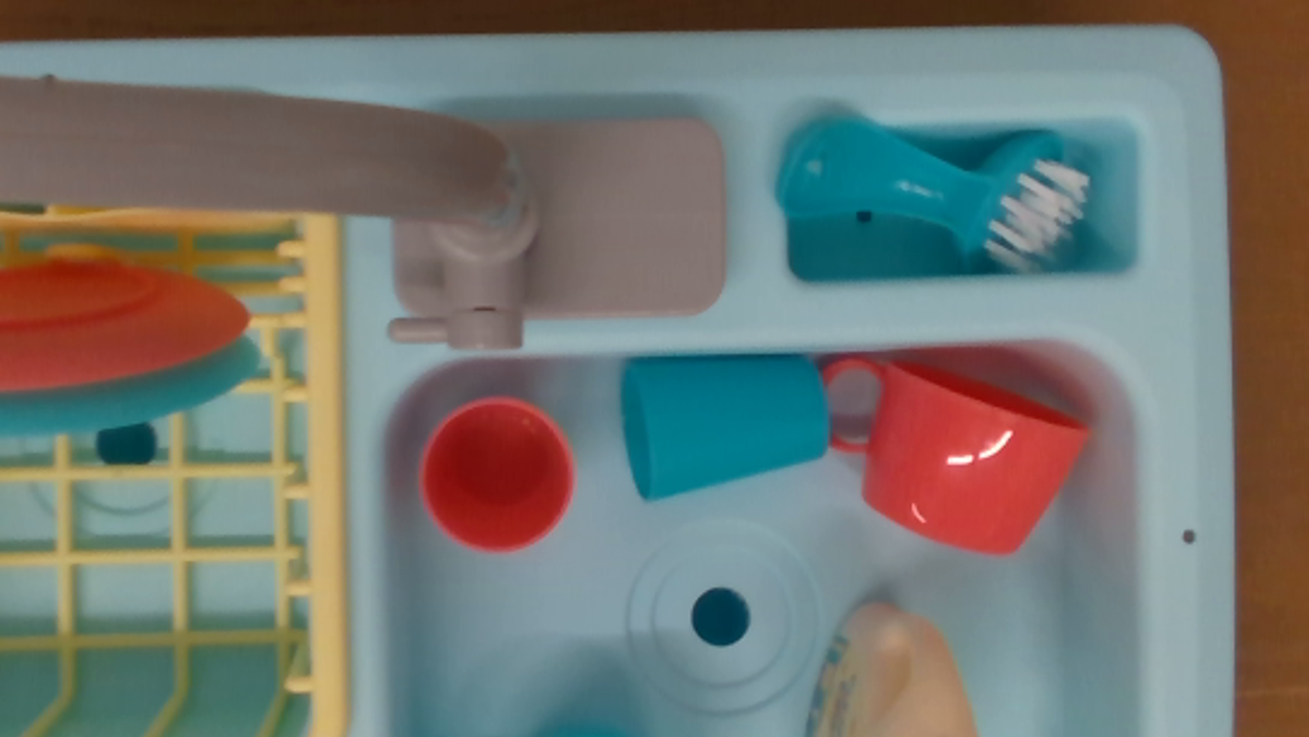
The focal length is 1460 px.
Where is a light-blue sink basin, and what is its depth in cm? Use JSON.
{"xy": [1115, 603], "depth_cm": 40.4}
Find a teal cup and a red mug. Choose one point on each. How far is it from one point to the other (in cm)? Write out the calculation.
Teal cup: pixel (725, 420), depth ≈ 40.9 cm
Red mug: pixel (966, 449), depth ≈ 39.7 cm
Difference across the image ≈ 6.4 cm
Depth difference = 40.9 − 39.7 = 1.2 cm
Distance = √(difference across the image² + depth difference²) = √(6.4² + 1.2²) = 6.5 cm
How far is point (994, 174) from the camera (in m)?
0.385
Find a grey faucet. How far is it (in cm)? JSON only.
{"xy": [251, 143], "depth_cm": 21.3}
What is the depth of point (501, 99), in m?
0.374
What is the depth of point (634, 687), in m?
0.447
